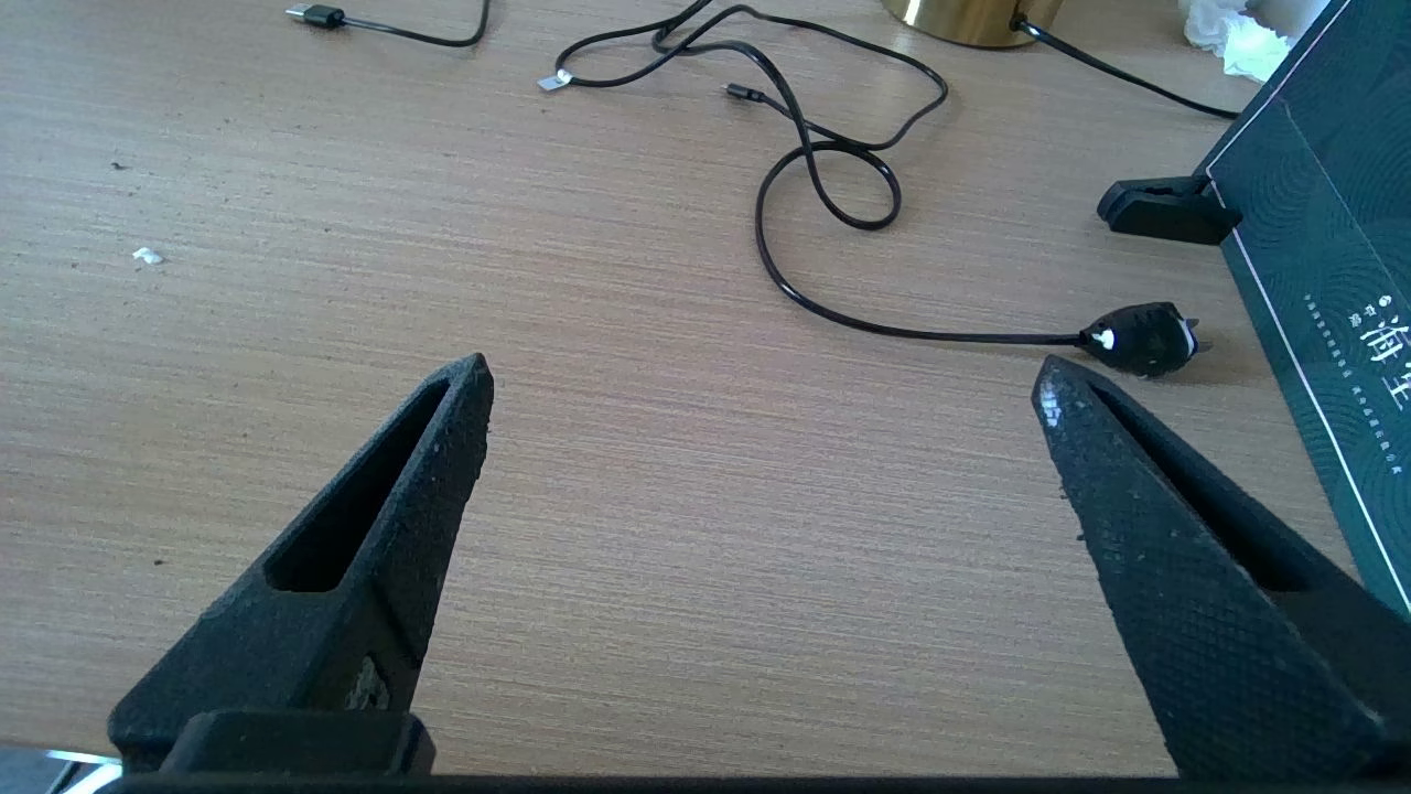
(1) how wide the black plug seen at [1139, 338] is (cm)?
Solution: Approx. 3.0 cm.
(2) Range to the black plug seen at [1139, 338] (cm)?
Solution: Approx. 29.3 cm.
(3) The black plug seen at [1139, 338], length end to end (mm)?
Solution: Approx. 45 mm.
